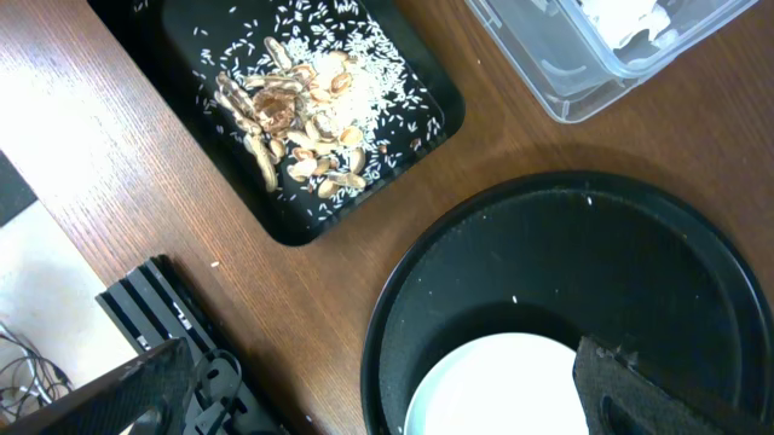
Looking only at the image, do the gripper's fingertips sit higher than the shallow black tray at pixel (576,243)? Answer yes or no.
No.
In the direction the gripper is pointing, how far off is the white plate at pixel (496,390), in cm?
Approx. 18.2 centimetres.
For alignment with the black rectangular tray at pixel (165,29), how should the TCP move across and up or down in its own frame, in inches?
It's 7.7 inches left and 2.8 inches up in the gripper's frame.
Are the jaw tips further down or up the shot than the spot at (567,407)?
The jaw tips are further up in the shot.
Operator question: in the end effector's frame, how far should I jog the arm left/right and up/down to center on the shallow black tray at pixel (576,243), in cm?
The in-plane displacement from the gripper axis to the shallow black tray at pixel (576,243) amounts to 17.0 centimetres right and 10.4 centimetres down.
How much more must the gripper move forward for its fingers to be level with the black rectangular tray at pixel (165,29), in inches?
I'd say 12.1 inches.
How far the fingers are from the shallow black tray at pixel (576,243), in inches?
Estimated at 12.2 inches.
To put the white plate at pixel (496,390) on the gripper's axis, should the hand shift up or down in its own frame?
For pointing at the white plate at pixel (496,390), the required vertical shift in the tool frame is down.
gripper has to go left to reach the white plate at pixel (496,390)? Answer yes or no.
no
